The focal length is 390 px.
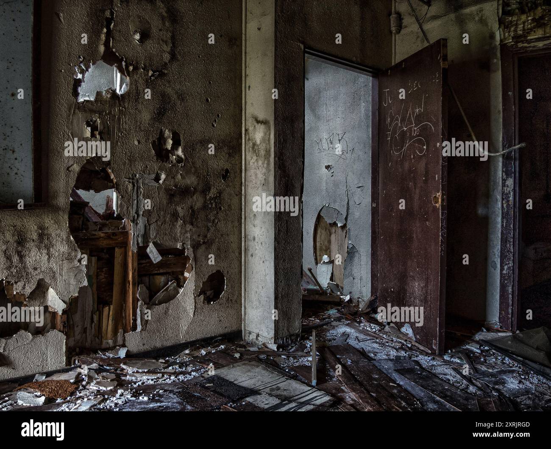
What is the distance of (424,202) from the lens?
3221mm

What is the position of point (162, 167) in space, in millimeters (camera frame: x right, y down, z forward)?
(-841, -421, 2895)

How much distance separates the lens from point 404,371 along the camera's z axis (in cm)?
274

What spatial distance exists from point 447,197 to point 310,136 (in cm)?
204

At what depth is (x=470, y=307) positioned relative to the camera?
3.73 m

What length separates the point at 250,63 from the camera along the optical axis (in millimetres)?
3277

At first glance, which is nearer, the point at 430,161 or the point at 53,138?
the point at 53,138

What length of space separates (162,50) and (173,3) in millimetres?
372

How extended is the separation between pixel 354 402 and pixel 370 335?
1.27 meters

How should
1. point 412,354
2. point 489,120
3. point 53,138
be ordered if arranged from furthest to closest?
point 489,120
point 412,354
point 53,138

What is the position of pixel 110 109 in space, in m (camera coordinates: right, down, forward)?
(-1.13, -0.79, 2.65)

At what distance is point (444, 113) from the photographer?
3.03 m

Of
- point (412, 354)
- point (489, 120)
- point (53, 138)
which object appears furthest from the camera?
point (489, 120)

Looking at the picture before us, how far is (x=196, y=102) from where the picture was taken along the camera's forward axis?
10.0 ft

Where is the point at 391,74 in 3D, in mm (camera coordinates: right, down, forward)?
(1107, -1435, 3715)

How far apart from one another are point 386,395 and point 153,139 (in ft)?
7.67

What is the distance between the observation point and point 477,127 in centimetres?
368

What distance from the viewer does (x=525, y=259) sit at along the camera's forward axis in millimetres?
3676

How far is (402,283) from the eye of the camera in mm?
3529

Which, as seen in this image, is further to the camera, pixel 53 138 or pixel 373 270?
pixel 373 270

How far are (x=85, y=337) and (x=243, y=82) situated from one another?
2.33m

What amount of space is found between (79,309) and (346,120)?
11.3ft

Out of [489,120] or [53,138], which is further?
[489,120]
